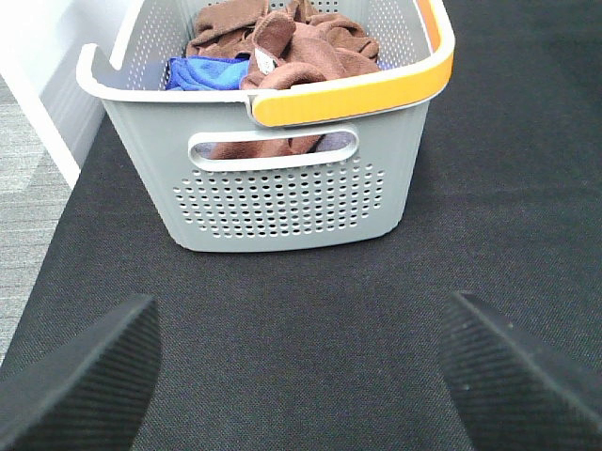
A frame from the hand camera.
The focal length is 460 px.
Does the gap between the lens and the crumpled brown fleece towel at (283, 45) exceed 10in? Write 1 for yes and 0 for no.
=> 1
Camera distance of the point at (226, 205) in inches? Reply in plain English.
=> It's roughly 15.2in from the lens.
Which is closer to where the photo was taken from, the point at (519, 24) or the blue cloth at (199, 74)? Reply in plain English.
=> It's the blue cloth at (199, 74).
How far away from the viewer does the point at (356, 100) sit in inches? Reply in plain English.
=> Around 11.9in.
